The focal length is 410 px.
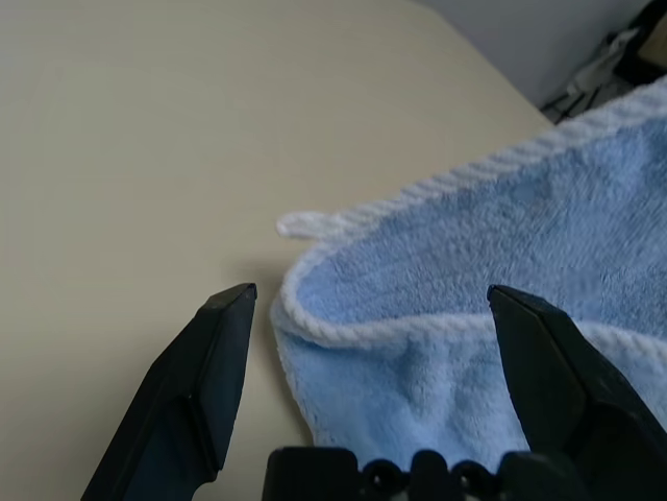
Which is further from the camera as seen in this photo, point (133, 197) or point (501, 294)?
point (133, 197)

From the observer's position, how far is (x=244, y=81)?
14.11 inches

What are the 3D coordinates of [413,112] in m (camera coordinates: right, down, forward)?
(0.094, -0.167, 0.483)

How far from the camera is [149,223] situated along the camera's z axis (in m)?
0.21

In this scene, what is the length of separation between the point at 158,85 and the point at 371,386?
263 mm

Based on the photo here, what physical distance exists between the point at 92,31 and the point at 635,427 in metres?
0.39

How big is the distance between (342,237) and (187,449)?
0.12m

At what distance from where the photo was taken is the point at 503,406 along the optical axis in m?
0.18

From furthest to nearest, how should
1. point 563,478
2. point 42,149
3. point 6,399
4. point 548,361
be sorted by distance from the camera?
point 42,149, point 6,399, point 548,361, point 563,478

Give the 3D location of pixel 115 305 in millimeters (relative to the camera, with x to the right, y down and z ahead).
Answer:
(-94, 22, 176)

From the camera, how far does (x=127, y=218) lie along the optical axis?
21.0cm

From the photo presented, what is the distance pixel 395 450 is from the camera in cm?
16.7

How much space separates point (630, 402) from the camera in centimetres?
7.0

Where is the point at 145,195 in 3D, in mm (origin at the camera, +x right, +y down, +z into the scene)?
(-104, -32, 225)

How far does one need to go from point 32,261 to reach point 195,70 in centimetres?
22.5

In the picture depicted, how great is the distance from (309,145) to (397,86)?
0.804ft

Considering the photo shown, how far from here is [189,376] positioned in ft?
0.25

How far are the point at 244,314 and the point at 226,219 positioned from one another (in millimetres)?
140

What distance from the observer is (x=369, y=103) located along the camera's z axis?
44.4 cm

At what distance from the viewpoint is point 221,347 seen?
9.0 cm

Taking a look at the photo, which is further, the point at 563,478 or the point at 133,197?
the point at 133,197

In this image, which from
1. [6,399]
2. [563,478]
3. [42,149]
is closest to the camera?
[563,478]
